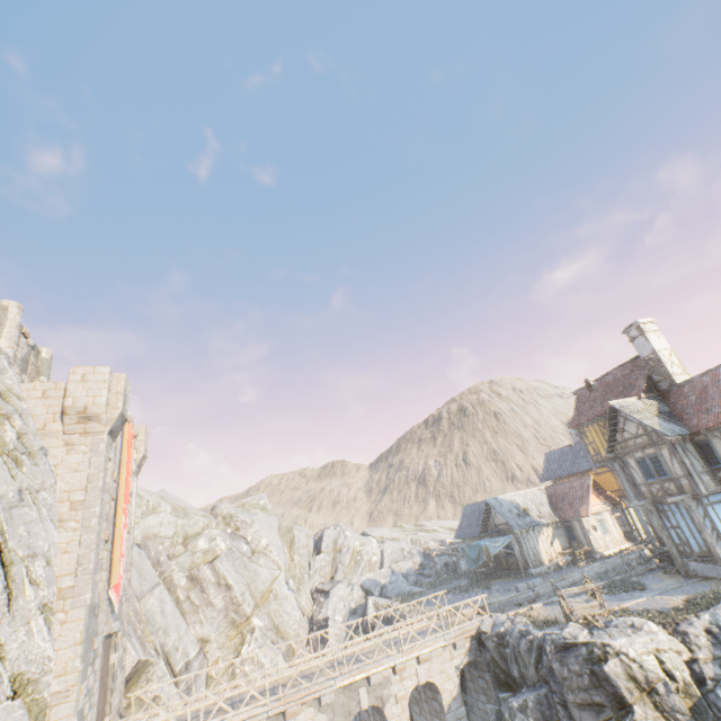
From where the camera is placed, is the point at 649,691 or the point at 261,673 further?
the point at 261,673

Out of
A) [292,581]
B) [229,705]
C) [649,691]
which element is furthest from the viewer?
[292,581]

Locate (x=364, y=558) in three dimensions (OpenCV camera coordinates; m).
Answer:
(0.42, 21.20, 38.66)

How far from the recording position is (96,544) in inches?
550

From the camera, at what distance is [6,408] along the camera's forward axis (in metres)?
9.92

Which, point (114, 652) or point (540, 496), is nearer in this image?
point (114, 652)

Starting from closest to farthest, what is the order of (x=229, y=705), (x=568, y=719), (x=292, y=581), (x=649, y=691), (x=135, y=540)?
1. (x=649, y=691)
2. (x=568, y=719)
3. (x=229, y=705)
4. (x=135, y=540)
5. (x=292, y=581)

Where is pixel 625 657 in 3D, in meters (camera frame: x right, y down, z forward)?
(9.65, 10.80, 13.12)

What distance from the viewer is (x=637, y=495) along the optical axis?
2511 centimetres

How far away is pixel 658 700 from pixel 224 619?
91.8 feet

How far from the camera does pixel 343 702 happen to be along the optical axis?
53.3 feet

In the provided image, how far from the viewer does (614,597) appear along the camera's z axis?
1941 centimetres

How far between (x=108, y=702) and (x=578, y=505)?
3442 centimetres

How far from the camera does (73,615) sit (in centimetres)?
1280

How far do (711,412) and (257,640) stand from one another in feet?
112

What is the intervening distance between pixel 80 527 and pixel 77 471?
224cm

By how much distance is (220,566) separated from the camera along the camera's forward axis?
101ft

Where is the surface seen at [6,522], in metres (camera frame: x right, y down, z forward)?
(-8.13, 3.71, 8.27)

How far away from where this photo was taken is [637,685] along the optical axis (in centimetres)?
1270

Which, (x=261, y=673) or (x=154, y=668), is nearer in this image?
(x=261, y=673)

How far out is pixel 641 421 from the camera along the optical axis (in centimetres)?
2114

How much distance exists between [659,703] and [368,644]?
13.5 meters

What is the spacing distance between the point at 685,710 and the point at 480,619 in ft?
30.8
